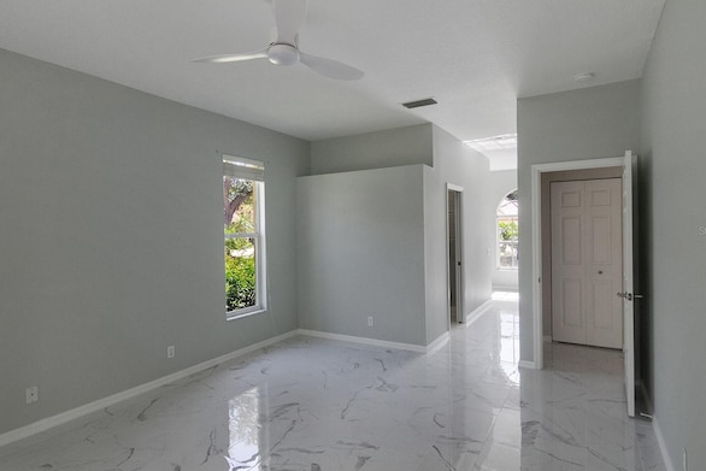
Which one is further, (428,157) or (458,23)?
(428,157)

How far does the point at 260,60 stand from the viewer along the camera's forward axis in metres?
3.08

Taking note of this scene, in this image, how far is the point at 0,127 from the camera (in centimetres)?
286

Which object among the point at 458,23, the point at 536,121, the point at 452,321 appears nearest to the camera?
the point at 458,23

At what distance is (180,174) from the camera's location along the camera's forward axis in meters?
4.07

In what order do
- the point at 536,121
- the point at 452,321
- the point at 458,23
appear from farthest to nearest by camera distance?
the point at 452,321 → the point at 536,121 → the point at 458,23

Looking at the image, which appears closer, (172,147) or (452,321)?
(172,147)

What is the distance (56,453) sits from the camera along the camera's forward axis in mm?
2717

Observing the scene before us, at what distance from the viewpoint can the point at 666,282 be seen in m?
2.44

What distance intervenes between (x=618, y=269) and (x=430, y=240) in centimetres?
218

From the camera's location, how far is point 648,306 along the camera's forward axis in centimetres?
327

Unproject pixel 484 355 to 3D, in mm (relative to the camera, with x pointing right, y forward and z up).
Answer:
(1503, 4561, -1369)

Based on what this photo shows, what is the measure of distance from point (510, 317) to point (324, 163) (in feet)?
12.5

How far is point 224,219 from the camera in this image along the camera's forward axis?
4623 mm

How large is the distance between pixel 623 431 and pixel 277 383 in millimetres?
2827

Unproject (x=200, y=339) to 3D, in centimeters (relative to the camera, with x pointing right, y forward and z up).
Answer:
(-161, 429, -110)

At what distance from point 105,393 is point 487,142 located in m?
6.07

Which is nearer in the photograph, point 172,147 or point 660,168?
point 660,168

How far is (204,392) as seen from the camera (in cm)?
370

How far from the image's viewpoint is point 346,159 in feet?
18.3

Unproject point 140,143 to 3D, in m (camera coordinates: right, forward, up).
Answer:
(-1.97, 3.74, 0.85)

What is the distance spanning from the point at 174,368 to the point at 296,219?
8.00 ft

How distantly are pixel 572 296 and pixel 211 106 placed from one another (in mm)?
4731
